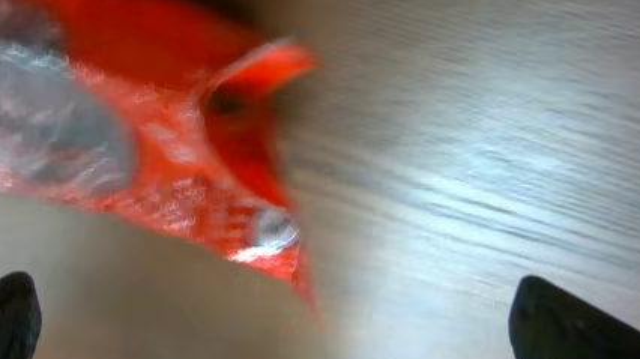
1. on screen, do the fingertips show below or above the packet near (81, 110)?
Below
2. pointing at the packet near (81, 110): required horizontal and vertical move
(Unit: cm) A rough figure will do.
Left: 5cm / up: 2cm
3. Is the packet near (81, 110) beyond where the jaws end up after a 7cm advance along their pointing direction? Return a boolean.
False
